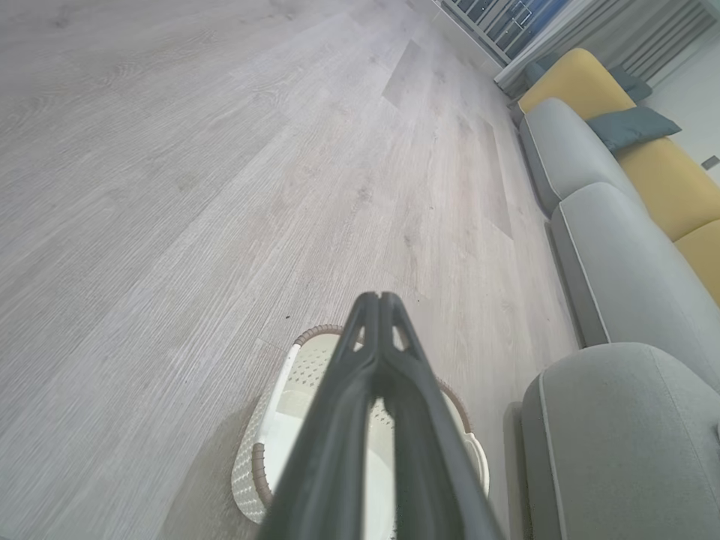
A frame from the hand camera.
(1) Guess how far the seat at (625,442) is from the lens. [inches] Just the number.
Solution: 22.2
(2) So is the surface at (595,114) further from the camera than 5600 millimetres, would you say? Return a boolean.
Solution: False
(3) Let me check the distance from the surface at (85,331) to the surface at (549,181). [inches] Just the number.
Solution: 82.5
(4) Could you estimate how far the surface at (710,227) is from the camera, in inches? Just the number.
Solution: 66.3
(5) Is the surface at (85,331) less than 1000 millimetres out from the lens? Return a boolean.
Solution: True
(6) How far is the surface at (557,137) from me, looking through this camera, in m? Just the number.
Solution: 2.123
